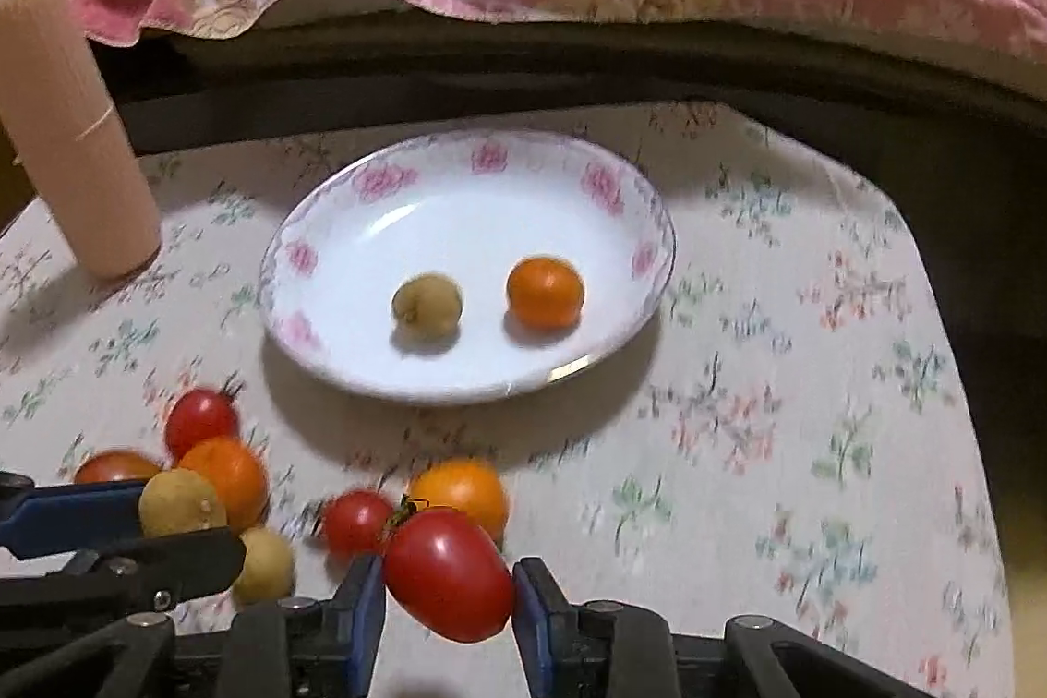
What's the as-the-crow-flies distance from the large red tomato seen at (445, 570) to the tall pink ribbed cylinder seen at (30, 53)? 302 millimetres.
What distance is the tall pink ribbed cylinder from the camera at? 249 millimetres.
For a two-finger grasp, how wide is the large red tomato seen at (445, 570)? 31 millimetres.
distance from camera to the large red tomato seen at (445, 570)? 137 millimetres.
